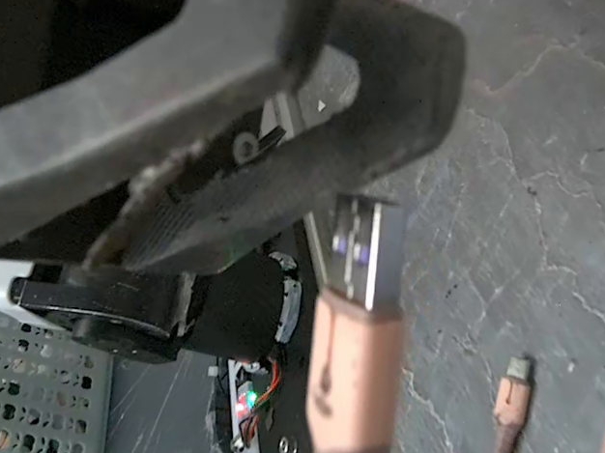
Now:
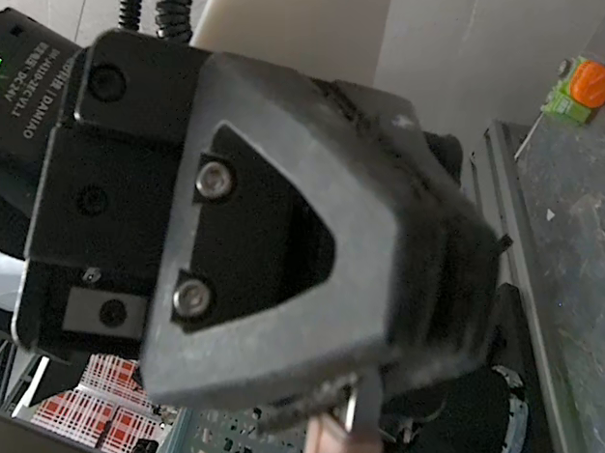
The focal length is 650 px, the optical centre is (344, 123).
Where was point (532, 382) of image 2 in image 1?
[305, 262]
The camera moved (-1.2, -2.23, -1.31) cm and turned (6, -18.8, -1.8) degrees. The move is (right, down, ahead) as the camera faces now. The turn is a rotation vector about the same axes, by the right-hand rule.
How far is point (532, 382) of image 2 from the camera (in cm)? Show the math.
Match in image 1: (305, 262)
Lens distortion: small, but non-square pixels can throw off triangulation
Depth ≈ 39.4 cm
